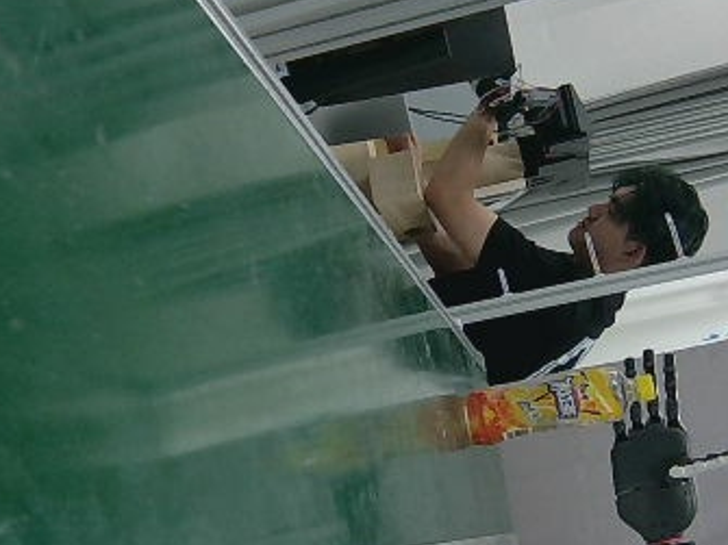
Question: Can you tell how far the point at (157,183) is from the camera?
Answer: Roughly 35.0 centimeters.

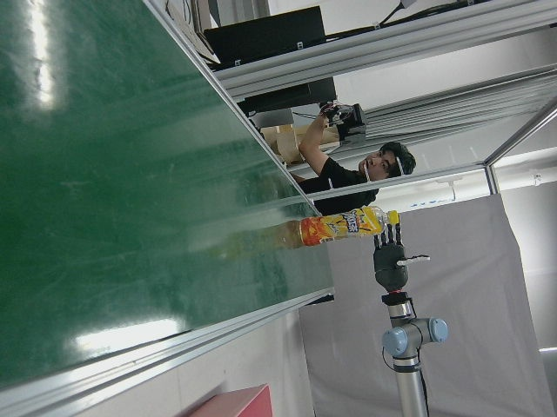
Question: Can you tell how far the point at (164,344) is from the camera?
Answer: Roughly 24.5 centimeters.

